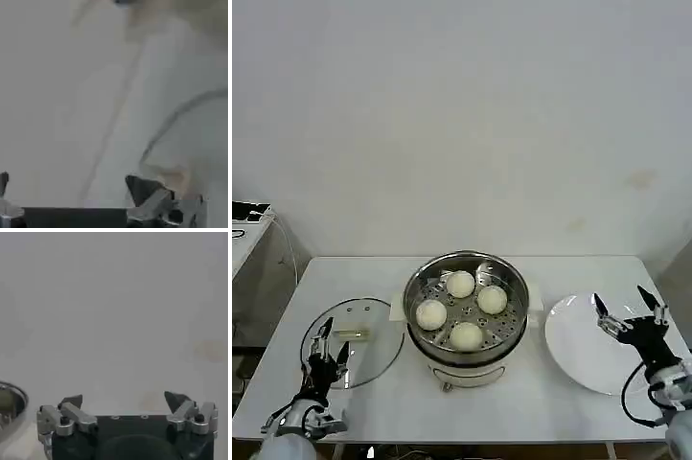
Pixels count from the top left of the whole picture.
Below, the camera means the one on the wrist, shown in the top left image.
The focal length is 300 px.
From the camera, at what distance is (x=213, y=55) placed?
1.303 ft

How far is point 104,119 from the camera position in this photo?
0.649 m

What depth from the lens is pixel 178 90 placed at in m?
0.452

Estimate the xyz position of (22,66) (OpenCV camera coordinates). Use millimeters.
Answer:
(-184, -96, 587)

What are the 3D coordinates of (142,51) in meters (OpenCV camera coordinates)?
(0.053, -0.123, 0.616)

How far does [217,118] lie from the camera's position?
35.9cm

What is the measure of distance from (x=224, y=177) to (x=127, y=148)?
0.785 ft

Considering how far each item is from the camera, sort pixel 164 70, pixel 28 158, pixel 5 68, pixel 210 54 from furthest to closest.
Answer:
pixel 28 158 → pixel 5 68 → pixel 164 70 → pixel 210 54

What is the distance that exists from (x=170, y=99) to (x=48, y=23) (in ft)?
0.953

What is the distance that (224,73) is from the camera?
370 mm

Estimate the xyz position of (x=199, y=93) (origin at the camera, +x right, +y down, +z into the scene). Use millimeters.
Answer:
(103, -27, 402)

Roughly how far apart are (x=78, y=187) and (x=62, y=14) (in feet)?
1.203

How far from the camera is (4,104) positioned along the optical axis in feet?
1.937

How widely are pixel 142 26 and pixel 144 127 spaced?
25.3 centimetres

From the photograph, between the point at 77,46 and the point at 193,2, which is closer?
the point at 193,2

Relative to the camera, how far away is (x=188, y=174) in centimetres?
37.7

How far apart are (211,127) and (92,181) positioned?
0.363 metres

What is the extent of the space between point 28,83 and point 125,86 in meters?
0.203

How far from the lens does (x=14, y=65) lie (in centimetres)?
58.3

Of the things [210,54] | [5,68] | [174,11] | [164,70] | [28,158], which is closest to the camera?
[174,11]

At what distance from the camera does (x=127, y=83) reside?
2.102 feet

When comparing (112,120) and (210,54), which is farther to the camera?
(112,120)

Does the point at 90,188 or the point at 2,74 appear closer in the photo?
the point at 2,74
